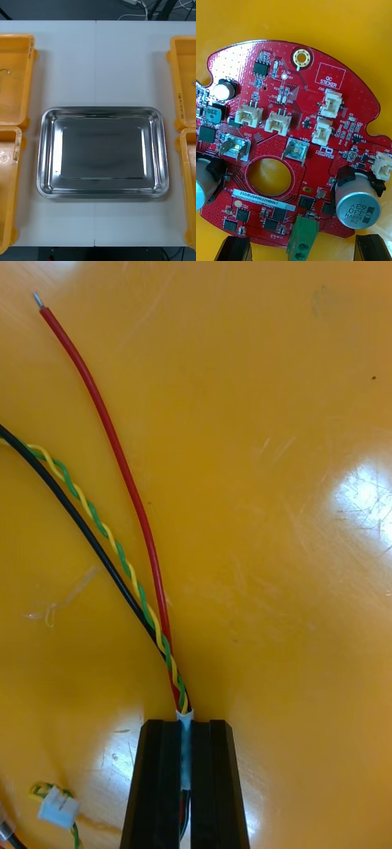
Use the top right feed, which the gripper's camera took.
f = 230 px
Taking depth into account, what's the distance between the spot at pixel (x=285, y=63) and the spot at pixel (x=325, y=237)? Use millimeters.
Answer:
82 mm
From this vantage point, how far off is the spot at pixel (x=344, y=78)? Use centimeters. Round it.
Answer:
8 cm
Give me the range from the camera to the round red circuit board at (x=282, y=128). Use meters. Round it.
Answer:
0.08 m
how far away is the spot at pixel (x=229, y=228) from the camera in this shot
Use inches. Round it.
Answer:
4 in
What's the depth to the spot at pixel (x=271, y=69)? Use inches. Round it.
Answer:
3 in
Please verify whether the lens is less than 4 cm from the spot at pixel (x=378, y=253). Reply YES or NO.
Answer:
NO
